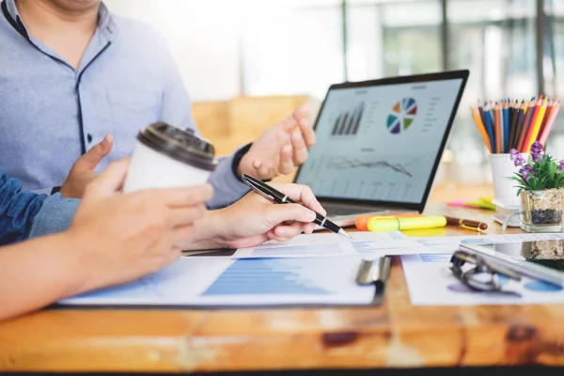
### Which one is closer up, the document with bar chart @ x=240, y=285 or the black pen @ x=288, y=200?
The document with bar chart.

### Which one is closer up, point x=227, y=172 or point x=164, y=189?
Point x=164, y=189.

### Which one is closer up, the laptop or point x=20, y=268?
Point x=20, y=268.

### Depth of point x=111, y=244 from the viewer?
28.5 inches.

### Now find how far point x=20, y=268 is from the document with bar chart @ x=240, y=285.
7.4 inches.

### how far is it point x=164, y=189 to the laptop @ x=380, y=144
21.7 inches.

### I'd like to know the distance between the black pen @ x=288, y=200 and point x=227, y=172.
13.1 inches.

